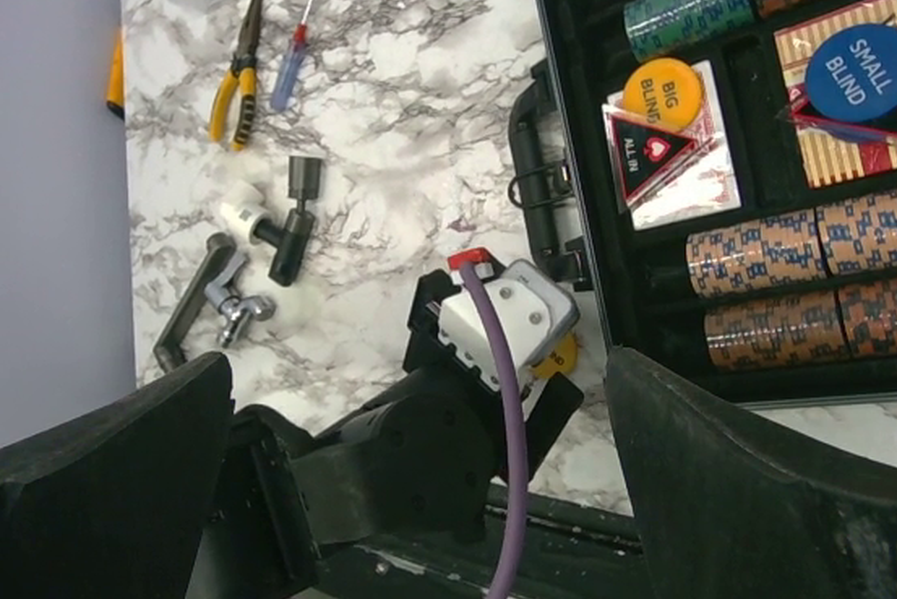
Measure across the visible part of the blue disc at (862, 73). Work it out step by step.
Actual span ≈ 4.9 cm
Opposite edges: (862, 25), (862, 122)
Span in the image = 122 − 25 = 97 px
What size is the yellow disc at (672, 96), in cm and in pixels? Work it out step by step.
Actual span ≈ 4.9 cm
Opposite edges: (630, 75), (700, 110)
Span in the image = √((700 − 630)² + (110 − 75)²) = 78 px
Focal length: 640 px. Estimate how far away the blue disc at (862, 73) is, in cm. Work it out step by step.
Depth = focal length × actual span ÷ span in the image = 640 × 4.9 ÷ 97 = 32.3 cm
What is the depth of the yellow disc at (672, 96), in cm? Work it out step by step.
Depth = focal length × actual span ÷ span in the image = 640 × 4.9 ÷ 78 = 40.2 cm
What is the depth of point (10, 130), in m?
0.753
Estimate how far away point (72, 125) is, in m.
0.810
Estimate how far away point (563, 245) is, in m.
0.465
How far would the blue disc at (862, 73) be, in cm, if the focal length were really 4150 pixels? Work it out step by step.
Depth = focal length × actual span ÷ span in the image = 4150 × 4.9 ÷ 97 = 209.6 cm
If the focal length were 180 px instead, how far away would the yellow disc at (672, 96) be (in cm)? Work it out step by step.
Depth = focal length × actual span ÷ span in the image = 180 × 4.9 ÷ 78 = 11.3 cm
